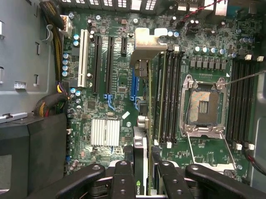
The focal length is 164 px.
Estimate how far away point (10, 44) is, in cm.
15.1
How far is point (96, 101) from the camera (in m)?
0.261
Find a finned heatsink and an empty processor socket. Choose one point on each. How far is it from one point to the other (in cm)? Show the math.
Finned heatsink: at (104, 133), depth ≈ 25.9 cm
Empty processor socket: at (202, 107), depth ≈ 27.0 cm
Offset across the image ≈ 16.4 cm
Depth offset = 27.0 − 25.9 = 1.1 cm
Straight-line distance = √(offset across the image² + depth offset²) = √(16.4² + 1.1²) = 16.4 cm
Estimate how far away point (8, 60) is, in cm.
14.9
